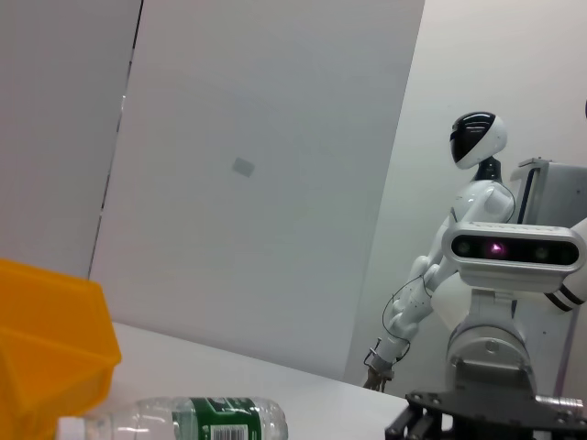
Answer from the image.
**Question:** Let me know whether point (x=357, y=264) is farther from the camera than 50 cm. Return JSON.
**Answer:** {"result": true}

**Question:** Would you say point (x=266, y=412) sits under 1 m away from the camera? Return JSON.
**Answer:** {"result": true}

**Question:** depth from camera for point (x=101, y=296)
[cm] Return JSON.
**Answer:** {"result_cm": 49.8}

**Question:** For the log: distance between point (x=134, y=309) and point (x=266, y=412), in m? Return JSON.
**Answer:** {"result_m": 0.438}

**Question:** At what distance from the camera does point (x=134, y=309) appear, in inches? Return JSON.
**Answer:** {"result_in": 33.0}

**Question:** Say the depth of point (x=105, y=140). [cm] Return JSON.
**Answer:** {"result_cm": 82.0}

